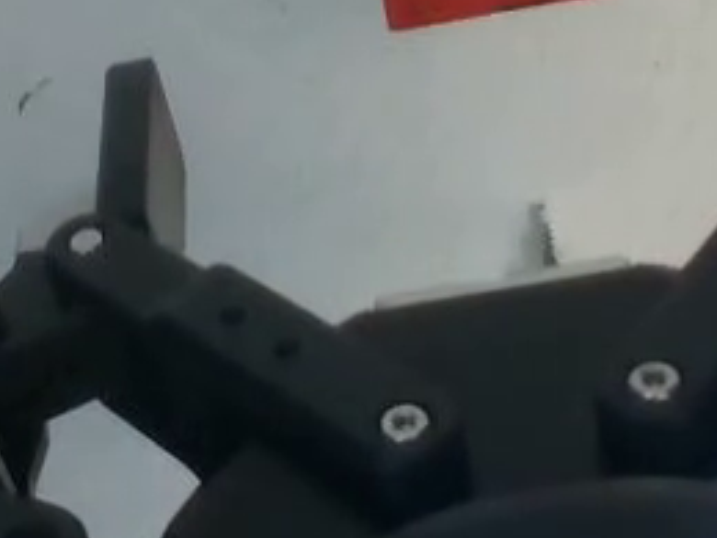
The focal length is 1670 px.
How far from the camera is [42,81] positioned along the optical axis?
482 millimetres

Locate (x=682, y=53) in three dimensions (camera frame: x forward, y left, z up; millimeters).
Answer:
(480, -91, 61)

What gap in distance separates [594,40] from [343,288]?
0.383ft

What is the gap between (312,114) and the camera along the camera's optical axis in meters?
0.491

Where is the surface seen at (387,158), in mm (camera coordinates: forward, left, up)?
(503, -9, 33)

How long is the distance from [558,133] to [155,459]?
0.192m

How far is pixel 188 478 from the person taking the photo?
59.6 cm

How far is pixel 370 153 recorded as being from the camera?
1.646ft

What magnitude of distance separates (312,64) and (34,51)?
0.080 meters

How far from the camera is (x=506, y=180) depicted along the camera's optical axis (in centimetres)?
51.0

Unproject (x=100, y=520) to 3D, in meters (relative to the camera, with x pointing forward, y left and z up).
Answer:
(0.611, 0.095, -0.092)

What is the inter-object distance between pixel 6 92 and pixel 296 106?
85 millimetres

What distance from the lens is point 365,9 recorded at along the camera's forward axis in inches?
18.42

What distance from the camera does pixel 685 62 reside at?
482 millimetres

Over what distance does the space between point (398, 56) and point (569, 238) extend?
3.43 inches

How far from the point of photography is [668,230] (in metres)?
0.523

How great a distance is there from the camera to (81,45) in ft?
1.554
